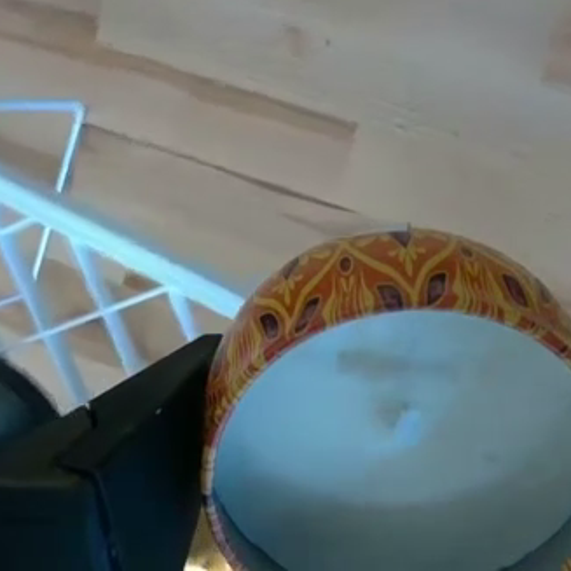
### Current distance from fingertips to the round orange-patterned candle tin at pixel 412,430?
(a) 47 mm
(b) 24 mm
(b)

